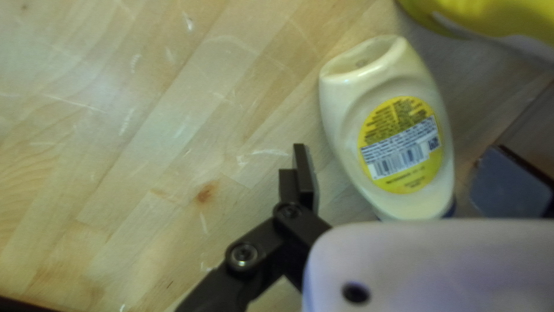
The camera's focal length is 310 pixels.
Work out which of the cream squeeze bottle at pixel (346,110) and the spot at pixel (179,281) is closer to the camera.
the cream squeeze bottle at pixel (346,110)
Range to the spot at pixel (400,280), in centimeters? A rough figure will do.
7 cm
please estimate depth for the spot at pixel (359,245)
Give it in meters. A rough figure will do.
0.07 m
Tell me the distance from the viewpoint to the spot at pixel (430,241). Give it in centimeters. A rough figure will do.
7 cm
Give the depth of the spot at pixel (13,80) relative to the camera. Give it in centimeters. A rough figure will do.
16 cm
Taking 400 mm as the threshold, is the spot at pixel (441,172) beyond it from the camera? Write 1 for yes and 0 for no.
0
